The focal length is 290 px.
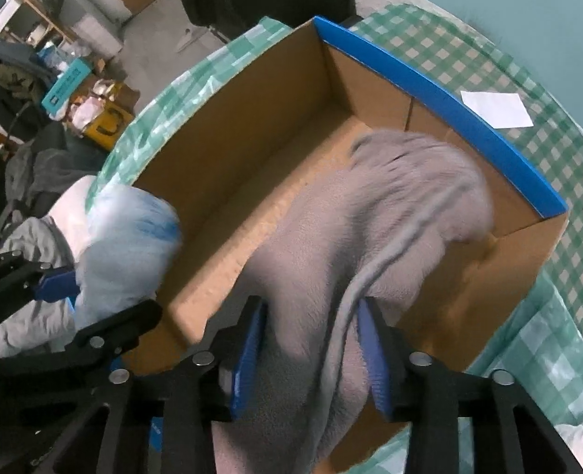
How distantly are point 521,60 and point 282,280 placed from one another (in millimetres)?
843

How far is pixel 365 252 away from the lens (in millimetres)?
123

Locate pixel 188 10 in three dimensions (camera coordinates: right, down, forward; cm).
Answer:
(-39.5, -82.8, 76.2)

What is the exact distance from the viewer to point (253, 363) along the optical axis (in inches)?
3.47

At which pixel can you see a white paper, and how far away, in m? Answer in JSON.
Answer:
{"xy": [497, 109], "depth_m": 0.526}

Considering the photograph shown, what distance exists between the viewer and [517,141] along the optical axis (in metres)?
0.495

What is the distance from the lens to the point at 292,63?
0.199 meters

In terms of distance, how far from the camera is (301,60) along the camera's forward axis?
201 millimetres

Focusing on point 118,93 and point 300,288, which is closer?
point 300,288

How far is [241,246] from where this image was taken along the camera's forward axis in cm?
26.8

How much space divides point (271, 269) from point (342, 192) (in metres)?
0.048

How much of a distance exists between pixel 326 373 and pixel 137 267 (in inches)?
3.72

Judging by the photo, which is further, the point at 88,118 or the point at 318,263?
the point at 88,118

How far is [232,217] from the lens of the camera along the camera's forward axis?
276 mm

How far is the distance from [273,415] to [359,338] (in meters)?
0.045

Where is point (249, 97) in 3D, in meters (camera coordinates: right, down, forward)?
(-0.033, -0.106, 0.200)

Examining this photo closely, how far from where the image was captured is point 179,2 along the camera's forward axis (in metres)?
1.521

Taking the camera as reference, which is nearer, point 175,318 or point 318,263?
point 318,263

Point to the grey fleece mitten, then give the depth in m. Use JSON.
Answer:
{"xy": [368, 230], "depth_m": 0.126}

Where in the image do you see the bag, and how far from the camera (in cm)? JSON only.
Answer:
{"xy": [122, 248], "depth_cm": 11.4}

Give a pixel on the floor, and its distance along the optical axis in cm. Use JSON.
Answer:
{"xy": [152, 47], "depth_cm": 144.9}
